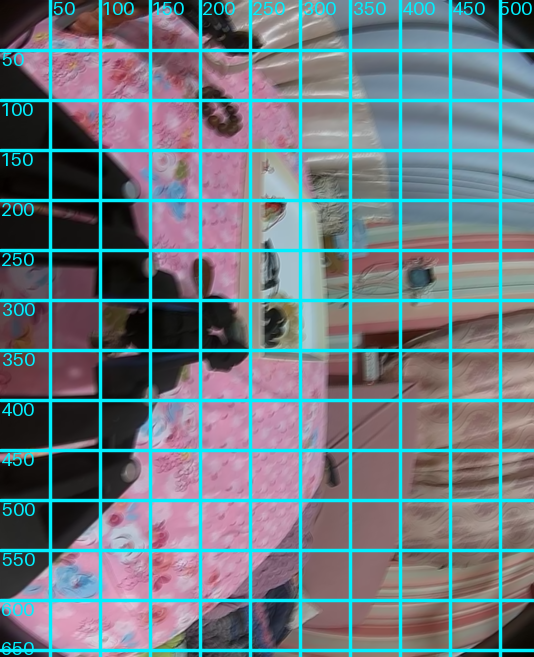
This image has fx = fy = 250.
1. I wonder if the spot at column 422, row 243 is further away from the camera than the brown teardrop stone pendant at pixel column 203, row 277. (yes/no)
Yes
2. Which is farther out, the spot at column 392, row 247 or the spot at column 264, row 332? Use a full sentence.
Of the pair the spot at column 392, row 247 and the spot at column 264, row 332, the one farther out is the spot at column 392, row 247.
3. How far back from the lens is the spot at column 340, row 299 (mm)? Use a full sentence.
The depth of the spot at column 340, row 299 is 1171 millimeters.
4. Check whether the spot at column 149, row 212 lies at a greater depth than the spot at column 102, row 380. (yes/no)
Yes
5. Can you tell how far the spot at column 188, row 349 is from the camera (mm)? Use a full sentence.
The picture puts the spot at column 188, row 349 at a depth of 108 millimeters.
